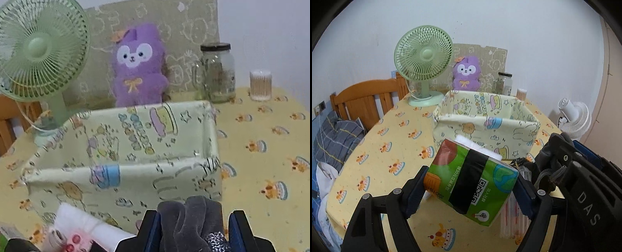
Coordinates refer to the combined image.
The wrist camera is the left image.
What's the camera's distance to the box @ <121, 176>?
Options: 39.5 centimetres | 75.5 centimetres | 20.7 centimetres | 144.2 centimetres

20.7 centimetres

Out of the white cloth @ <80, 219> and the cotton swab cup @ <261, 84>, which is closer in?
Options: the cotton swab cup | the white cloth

the white cloth

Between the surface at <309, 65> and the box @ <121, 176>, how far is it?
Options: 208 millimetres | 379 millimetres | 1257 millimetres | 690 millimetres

690 millimetres

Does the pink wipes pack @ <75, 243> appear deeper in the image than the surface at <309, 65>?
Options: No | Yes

No

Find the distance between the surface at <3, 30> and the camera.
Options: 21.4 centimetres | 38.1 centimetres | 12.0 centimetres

38.1 centimetres

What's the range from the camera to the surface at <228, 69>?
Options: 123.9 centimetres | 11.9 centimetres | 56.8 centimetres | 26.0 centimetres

56.8 centimetres

